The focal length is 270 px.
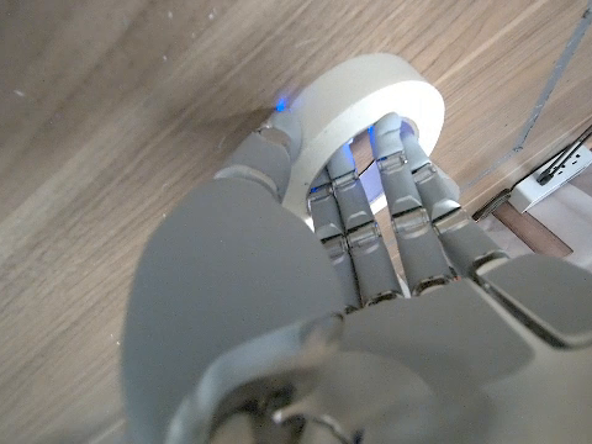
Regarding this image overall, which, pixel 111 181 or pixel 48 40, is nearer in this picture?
pixel 48 40

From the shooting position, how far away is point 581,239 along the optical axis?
46.6 cm

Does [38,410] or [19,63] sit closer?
[19,63]

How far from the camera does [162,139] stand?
0.104 m

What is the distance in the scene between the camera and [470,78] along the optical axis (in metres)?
0.140

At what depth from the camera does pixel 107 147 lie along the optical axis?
10.0cm

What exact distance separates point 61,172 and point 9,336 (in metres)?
0.101

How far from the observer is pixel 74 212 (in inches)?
4.44

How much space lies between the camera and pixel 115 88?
0.088 m

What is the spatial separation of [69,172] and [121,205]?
0.064 ft

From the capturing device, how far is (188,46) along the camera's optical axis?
0.086 meters

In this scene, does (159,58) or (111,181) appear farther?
(111,181)

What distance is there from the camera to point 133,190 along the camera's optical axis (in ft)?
0.376

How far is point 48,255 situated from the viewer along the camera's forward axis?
0.123 meters

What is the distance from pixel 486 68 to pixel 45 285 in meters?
0.234

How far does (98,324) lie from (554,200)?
28.34 inches

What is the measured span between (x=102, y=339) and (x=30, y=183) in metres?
0.118

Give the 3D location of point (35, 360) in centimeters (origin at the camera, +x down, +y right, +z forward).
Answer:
(7.2, -14.4, 17.1)

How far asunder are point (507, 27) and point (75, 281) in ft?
0.761

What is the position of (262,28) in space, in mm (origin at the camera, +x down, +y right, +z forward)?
(-55, -10, 90)

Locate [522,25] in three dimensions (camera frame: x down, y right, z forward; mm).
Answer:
(-91, 114, 128)

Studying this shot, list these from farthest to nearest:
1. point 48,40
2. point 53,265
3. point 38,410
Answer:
1. point 38,410
2. point 53,265
3. point 48,40

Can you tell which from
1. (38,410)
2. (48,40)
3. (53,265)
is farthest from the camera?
(38,410)
